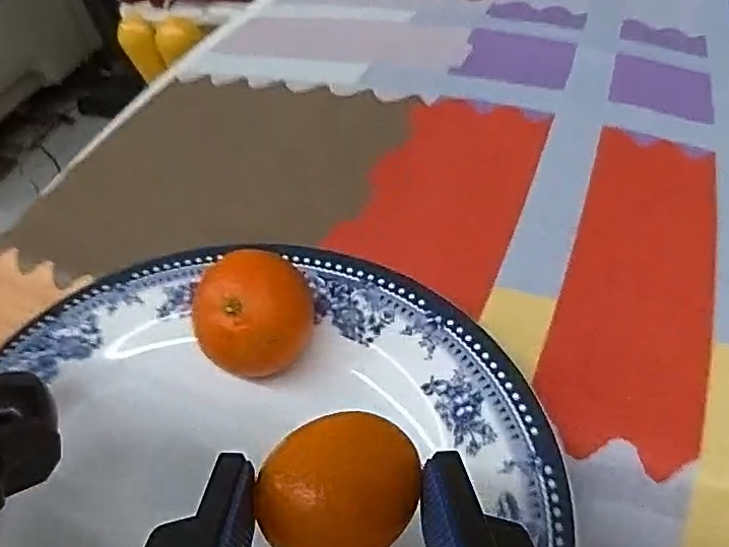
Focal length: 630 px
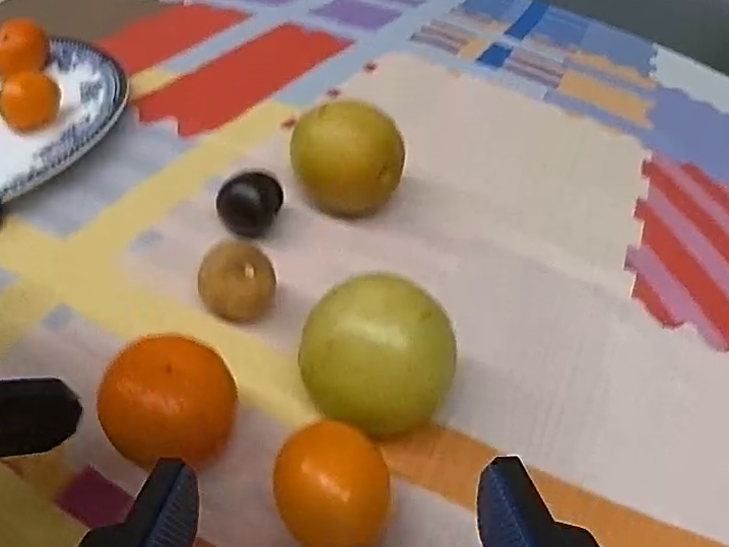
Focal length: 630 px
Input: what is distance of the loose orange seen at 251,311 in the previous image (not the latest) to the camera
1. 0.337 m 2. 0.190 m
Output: 2. 0.190 m
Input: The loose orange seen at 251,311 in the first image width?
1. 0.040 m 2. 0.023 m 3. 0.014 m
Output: 1. 0.040 m
